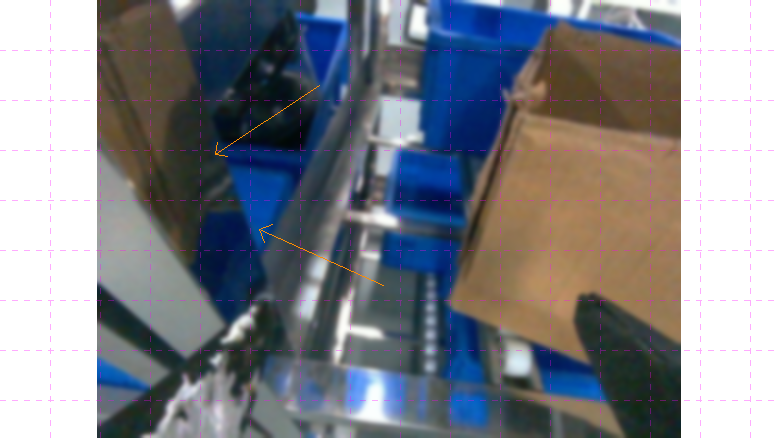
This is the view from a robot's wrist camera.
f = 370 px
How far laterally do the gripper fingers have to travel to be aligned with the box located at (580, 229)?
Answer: 4.3 inches to the right
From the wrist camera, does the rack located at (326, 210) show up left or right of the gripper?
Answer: left
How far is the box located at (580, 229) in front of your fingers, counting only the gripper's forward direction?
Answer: approx. 5.0 inches
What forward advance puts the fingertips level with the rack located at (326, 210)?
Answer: approx. 13.5 inches
